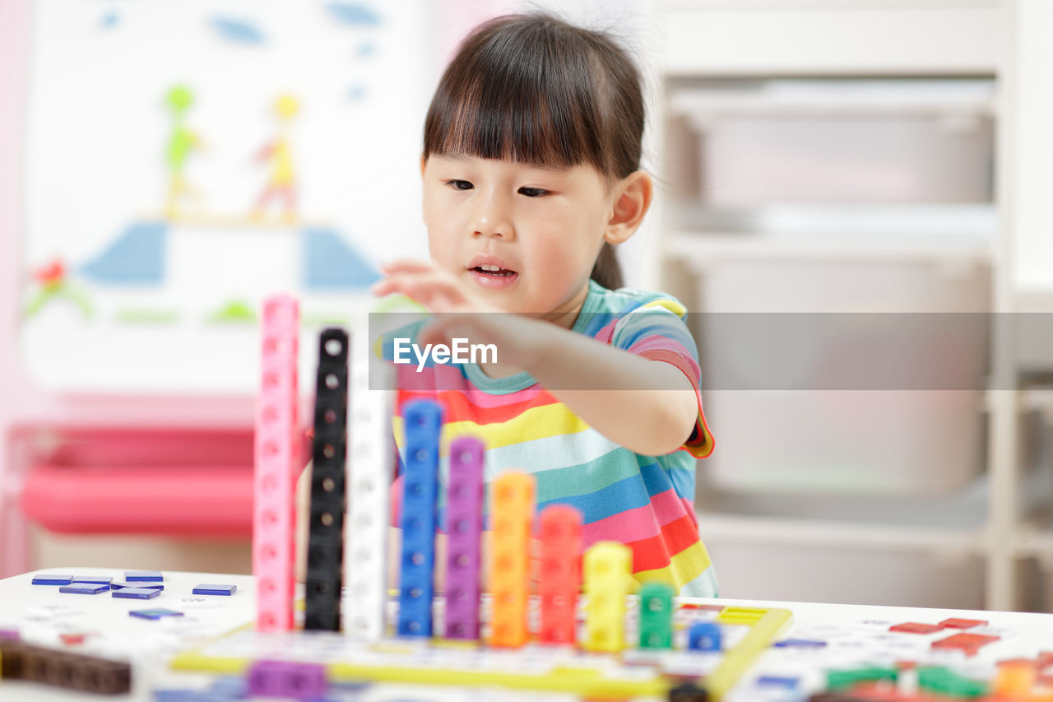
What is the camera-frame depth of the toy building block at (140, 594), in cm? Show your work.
Opposite edges: (111, 593), (160, 593)
Actual span parallel to the image plane ≈ 3.1 cm
Apparent span = 160 - 111 = 49 px
Focal length ≈ 2720 px
Distance = focal length · actual span / apparent span = 2720 · 3.1 / 49 = 172.1 cm
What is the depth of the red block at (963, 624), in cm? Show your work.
Opposite edges: (939, 622), (985, 625)
Actual span parallel to the image plane ≈ 2.8 cm
Apparent span = √((985 - 939)² + (625 - 622)²) = 46 px
Distance = focal length · actual span / apparent span = 2720 · 2.8 / 46 = 165.6 cm
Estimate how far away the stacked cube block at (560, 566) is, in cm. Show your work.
Opposite edges: (560, 505), (560, 644)
Actual span parallel to the image plane ≈ 8.2 cm
Apparent span = 644 - 505 = 139 px
Distance = focal length · actual span / apparent span = 2720 · 8.2 / 139 = 160.5 cm
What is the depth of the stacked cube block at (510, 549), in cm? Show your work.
Opposite edges: (513, 471), (508, 647)
Actual span parallel to the image plane ≈ 10.3 cm
Apparent span = √((513 - 508)² + (647 - 471)²) = 176 px
Distance = focal length · actual span / apparent span = 2720 · 10.3 / 176 = 159.2 cm
